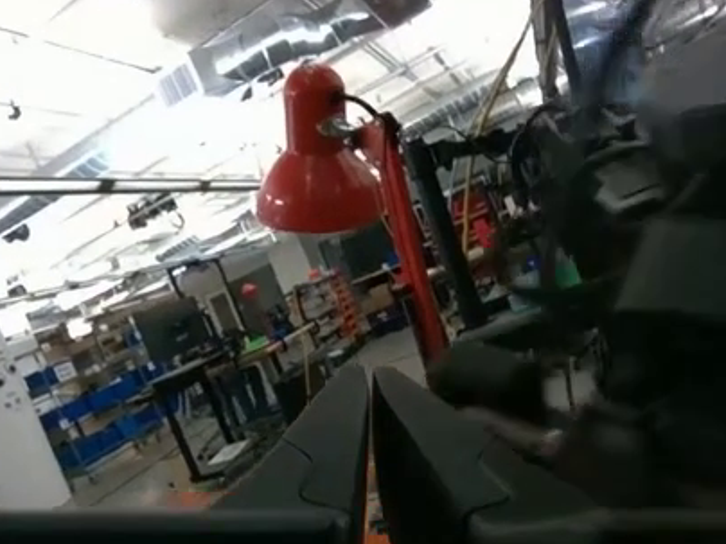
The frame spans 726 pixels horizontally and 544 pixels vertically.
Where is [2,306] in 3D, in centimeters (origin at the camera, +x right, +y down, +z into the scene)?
(-318.7, 29.9, 487.1)

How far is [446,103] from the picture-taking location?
537.3 cm

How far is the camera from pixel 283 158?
21.35 inches

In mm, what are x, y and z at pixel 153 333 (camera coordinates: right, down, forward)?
(-1458, 424, 3927)

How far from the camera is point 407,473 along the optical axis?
78 mm

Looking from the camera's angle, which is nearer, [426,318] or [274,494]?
[274,494]

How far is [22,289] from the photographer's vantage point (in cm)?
492.9

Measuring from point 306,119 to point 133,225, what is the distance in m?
5.19

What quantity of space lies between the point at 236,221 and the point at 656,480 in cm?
545.6

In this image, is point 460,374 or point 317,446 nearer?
point 317,446

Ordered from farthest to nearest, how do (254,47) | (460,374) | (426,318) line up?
1. (254,47)
2. (426,318)
3. (460,374)

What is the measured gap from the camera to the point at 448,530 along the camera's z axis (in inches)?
2.47

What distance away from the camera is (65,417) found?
485.3cm

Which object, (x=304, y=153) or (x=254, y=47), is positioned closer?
(x=304, y=153)

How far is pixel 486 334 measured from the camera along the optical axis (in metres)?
1.12

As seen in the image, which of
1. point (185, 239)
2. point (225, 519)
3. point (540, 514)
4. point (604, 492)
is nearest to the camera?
point (225, 519)

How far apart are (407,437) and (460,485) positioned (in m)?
0.01

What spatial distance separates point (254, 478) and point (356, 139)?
1.460 feet

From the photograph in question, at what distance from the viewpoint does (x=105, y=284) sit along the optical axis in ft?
17.08

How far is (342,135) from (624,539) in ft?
1.58

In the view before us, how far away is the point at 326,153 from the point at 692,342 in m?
0.38

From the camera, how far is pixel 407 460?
0.255ft

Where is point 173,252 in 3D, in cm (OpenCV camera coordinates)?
(-178.9, -18.6, 535.6)
